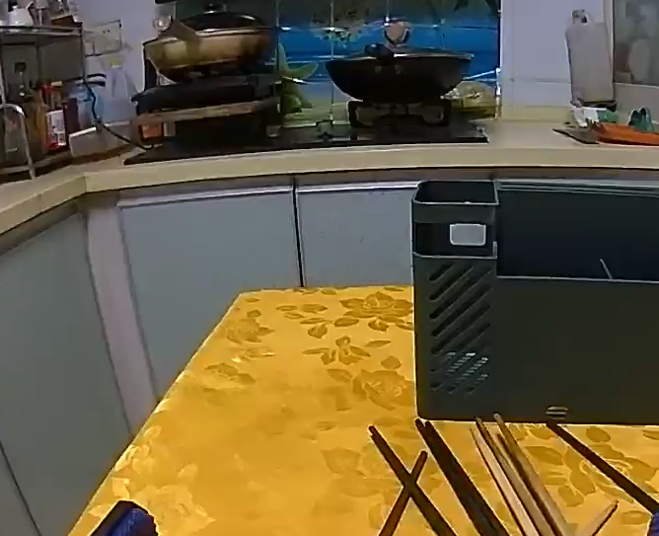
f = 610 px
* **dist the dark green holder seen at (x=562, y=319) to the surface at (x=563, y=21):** 1.374 m.
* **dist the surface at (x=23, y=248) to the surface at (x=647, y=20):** 1.377 m.
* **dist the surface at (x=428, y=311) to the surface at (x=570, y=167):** 0.770 m.
